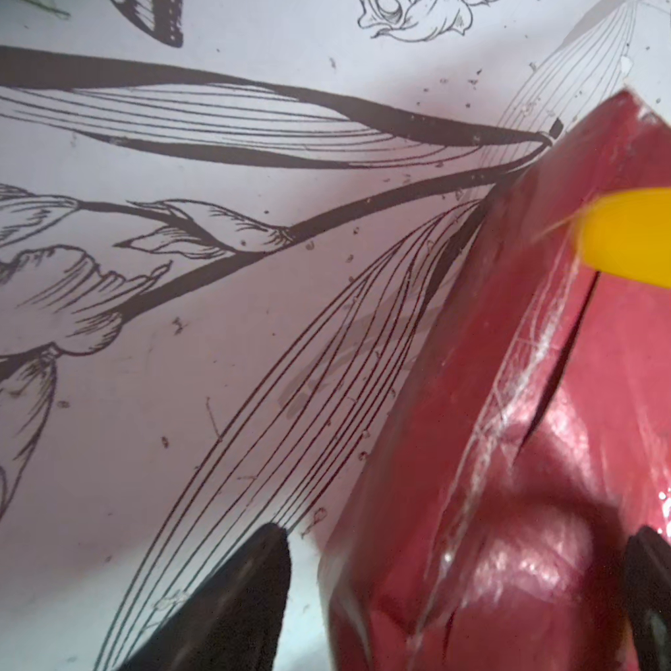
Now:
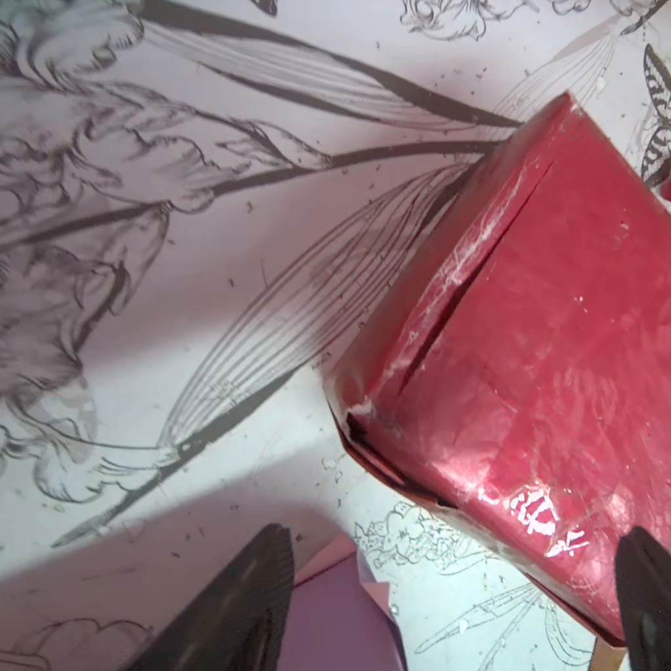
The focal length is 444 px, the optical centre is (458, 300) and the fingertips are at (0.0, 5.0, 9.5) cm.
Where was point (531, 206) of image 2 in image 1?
[601, 289]
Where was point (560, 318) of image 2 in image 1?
[659, 447]
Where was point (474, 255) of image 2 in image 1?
[531, 386]
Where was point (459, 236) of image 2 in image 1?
[499, 356]
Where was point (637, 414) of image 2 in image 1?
out of view
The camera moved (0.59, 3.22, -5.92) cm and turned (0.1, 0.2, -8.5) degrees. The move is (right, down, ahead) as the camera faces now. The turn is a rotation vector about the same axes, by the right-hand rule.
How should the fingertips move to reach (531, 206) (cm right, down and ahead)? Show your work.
In image 1: (601, 289)
Lens distortion: small
Corrected for the turn = (601, 289) rotated by (-0.1, -0.2, 8.5) degrees = (599, 311)
Parallax in y = 311 − 206 = 105 px
Pixels from centre = 311 − 300 = 11 px
Depth = (focal length × move down − pixels from centre × move ahead) ÷ parallax = (444 × 3.22 − 11 × (-5.92)) ÷ 105 = (1429.68 − (-65.12)) ÷ 105 = 1494.8 ÷ 105 = 14.2 cm
Right of the camera ≈ 2.4 cm
Down from the camera ≈ -2.8 cm
From the fingertips = (right, down, depth) − fingertips = (2.4, -2.8, 14.2) − (0.0, 5.0, 9.5) = (2.4, -7.8, 4.7) cm
Would the fingertips close on that exact spot? no
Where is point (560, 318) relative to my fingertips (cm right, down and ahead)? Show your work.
In image 1: (659, 447)
Lens distortion: small
Corrected for the turn = (659, 447) rotated by (-0.1, -0.2, 8.5) degrees = (633, 476)
Parallax in y = 476 − 318 = 158 px
Pixels from centre = 476 − 300 = 176 px
Depth = (focal length × move down − pixels from centre × move ahead) ÷ parallax = (444 × 3.22 − 176 × (-5.92)) ÷ 158 = (1429.68 − (-1041.92)) ÷ 158 = 2471.6 ÷ 158 = 15.6 cm
Right of the camera = (x − centre x) × depth ÷ focal length = (560 − 458) × 15.6 ÷ 444 = 3.6 cm
Down from the camera = (y − centre y) × depth ÷ focal length = (318 − 300) × 15.6 ÷ 444 = 0.6 cm
From the fingertips = (right, down, depth) − fingertips = (3.6, 0.6, 15.6) − (0.0, 5.0, 9.5) = (3.6, -4.4, 6.1) cm
Would the fingertips close on that exact spot? no
